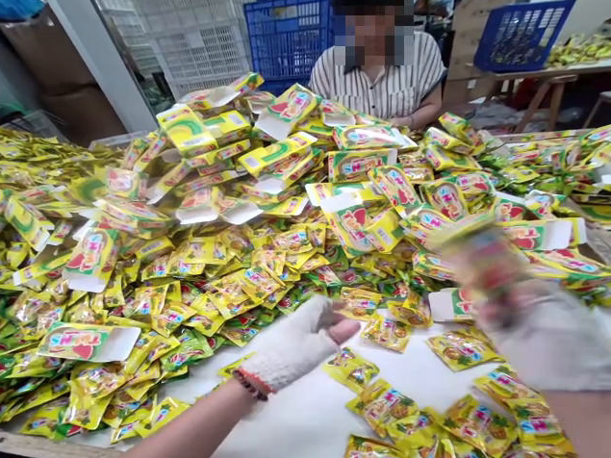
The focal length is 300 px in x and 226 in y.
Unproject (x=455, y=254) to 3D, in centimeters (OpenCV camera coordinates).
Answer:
(12.7, 3.1, 25.9)

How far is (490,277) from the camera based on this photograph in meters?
0.27

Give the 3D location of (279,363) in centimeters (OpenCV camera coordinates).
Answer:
(-2.4, 16.5, 25.2)

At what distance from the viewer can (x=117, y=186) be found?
51.8 cm

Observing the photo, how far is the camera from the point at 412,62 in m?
1.11

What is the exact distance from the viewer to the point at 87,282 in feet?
1.36

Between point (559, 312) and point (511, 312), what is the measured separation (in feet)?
0.11

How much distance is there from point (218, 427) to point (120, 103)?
2.58 meters

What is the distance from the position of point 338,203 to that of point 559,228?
326mm

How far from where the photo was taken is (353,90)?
1154 mm

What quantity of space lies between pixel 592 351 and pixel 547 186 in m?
0.55

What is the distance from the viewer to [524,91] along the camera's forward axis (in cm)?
352.6

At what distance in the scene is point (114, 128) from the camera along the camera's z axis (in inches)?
104.70

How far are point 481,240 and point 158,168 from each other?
0.52 metres

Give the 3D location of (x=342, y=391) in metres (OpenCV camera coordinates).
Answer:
(0.043, 0.250, 0.310)

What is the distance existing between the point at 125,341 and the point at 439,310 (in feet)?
1.38

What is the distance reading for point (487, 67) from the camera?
2.68m

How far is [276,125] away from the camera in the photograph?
0.53 metres
